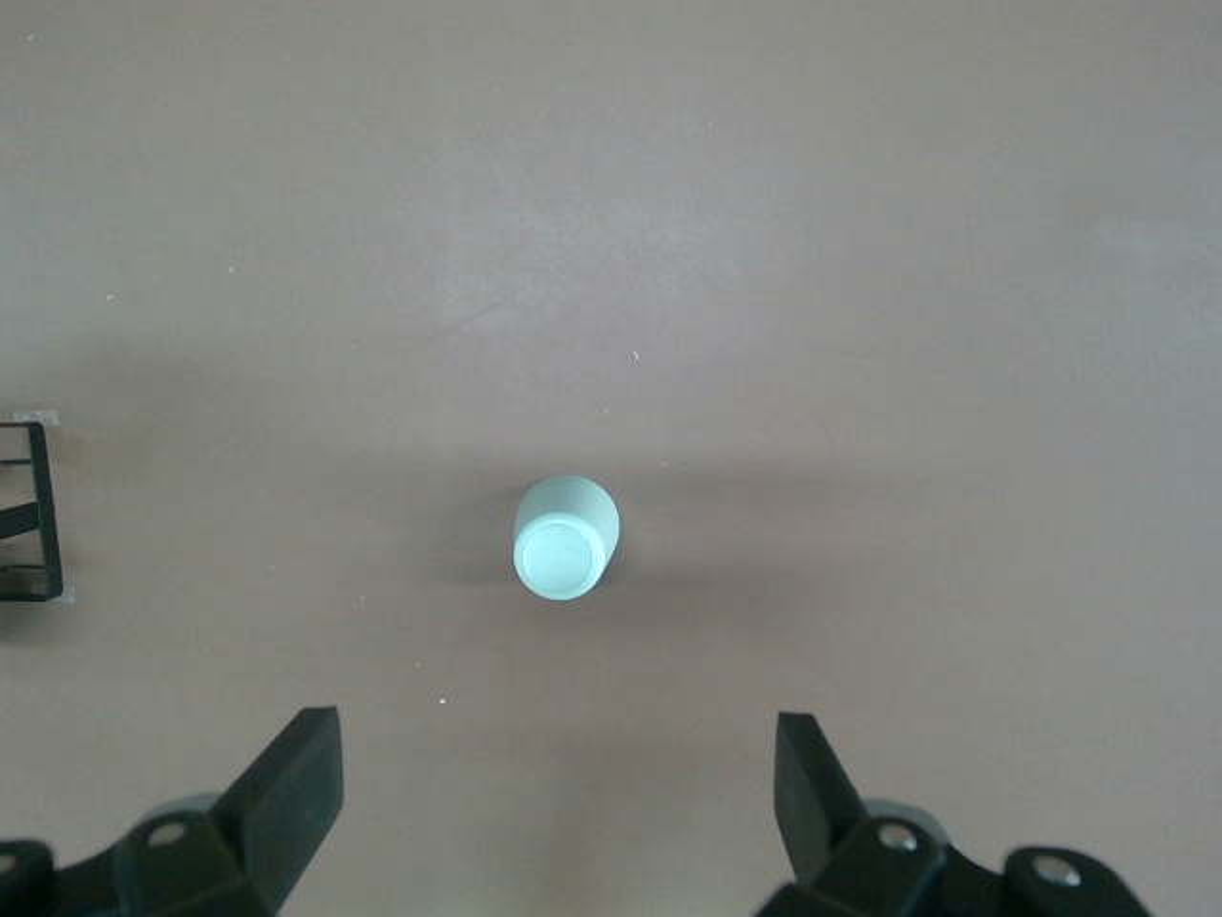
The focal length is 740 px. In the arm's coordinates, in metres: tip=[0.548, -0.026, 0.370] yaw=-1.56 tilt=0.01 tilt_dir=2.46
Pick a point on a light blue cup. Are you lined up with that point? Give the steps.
Light blue cup: pixel (566, 530)
Spot straight below the gripper: (600, 478)
Error right in the picture ≈ -0.020 m
Error up in the picture ≈ -0.020 m
Picture right, in the arm's axes = (cos(yaw), sin(yaw)) = (cos(-1.56), sin(-1.56)) = (0.011, -1.000)
Picture up, in the arm's axes = (-sin(yaw), cos(yaw)) = (1.000, 0.011)
Move = error right × picture right + error up × picture up = -0.020 × (0.011, -1.000) + (-0.020) × (1.000, 0.011) = (-0.020, 0.020) m
Target = tip + move = (0.548, -0.026) + (-0.020, 0.020) = (0.528, -0.006) m
Length of the move = √((-0.020)² + 0.020²) = 0.028 m
Lined up (within 0.02 m)? 0.028 ≥ 0.02, so no
